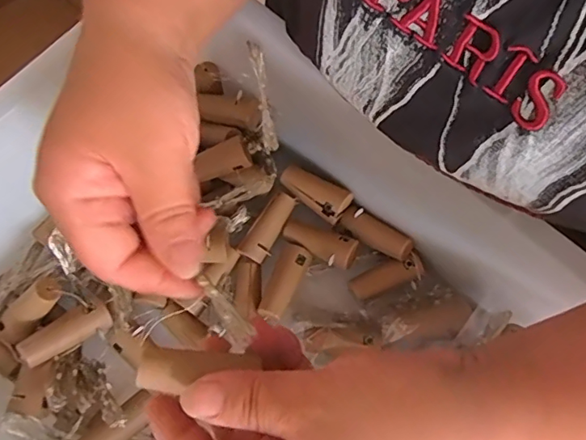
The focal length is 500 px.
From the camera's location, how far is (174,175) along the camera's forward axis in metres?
0.209

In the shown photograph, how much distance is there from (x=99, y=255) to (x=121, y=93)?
6.6cm

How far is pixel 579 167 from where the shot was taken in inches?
6.98

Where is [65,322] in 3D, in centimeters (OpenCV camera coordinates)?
(-13.5, 6.1, 30.7)

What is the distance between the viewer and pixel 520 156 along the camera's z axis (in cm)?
18.8

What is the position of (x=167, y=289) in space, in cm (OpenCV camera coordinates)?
(-5.3, 2.9, 21.4)

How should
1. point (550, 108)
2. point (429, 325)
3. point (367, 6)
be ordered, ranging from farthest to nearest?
point (429, 325) → point (367, 6) → point (550, 108)

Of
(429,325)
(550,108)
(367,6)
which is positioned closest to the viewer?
(550,108)

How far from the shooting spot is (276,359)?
0.225 metres

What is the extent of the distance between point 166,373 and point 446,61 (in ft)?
0.542

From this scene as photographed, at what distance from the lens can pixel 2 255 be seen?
32.9cm

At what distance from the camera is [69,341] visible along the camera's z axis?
0.307 meters

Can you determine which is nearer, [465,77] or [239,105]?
[465,77]

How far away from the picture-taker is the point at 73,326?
12.12 inches

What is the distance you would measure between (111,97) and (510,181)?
163mm

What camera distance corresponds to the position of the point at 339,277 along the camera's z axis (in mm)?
354

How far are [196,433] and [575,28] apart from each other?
0.207 m

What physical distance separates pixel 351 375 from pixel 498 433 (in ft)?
0.167

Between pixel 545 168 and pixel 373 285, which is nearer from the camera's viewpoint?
pixel 545 168

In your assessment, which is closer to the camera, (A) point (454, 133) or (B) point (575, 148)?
(B) point (575, 148)

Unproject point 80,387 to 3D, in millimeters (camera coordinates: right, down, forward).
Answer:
(-125, 99, 303)

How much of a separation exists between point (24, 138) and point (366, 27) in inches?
7.85

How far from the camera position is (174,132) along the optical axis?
0.680ft
